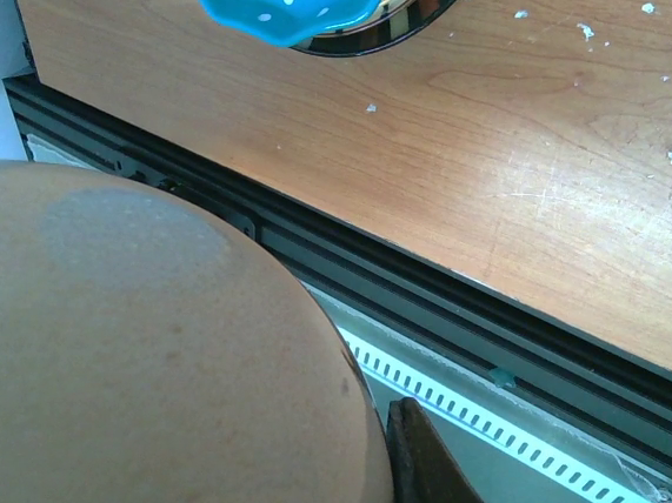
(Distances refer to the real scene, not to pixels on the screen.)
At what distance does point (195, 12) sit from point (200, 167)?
0.14m

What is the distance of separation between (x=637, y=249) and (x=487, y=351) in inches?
5.34

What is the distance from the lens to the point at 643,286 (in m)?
0.27

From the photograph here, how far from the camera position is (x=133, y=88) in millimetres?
444

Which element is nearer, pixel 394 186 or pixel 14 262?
pixel 14 262

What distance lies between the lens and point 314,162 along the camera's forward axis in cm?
36.5

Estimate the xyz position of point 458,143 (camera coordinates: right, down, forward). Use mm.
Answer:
(78, -68, 291)

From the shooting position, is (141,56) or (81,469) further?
(141,56)

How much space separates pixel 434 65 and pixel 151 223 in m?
0.24

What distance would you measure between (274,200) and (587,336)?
275mm

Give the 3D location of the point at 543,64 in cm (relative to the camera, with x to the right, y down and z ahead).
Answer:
(11.1, -10.1, 24.4)

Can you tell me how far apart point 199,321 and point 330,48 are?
240 mm

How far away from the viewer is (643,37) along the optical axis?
215 mm

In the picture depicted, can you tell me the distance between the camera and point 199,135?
425 millimetres

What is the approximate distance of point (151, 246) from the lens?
0.08 metres

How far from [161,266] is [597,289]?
0.28m

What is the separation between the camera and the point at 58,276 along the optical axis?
0.225 ft

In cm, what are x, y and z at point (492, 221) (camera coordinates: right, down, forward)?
(10.4, -2.0, 30.4)

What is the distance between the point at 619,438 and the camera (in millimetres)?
326

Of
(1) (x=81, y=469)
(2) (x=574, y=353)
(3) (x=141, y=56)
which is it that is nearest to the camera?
(1) (x=81, y=469)

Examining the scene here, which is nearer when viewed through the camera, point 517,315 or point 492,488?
point 517,315

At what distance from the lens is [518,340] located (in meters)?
0.33

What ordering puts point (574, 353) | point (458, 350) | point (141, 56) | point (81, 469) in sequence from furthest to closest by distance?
point (141, 56) > point (458, 350) > point (574, 353) > point (81, 469)
